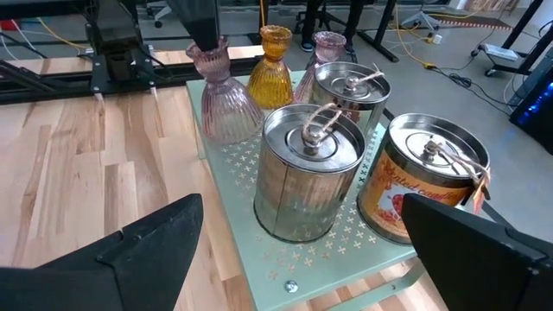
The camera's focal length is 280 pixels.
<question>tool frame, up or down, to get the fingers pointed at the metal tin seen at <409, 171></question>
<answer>down</answer>
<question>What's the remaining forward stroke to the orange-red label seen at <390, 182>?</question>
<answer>10.3 centimetres</answer>
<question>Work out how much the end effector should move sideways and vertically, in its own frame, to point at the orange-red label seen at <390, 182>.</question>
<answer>right: 7.5 centimetres, down: 4.2 centimetres</answer>
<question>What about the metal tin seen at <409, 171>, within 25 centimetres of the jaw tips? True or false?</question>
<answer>true</answer>
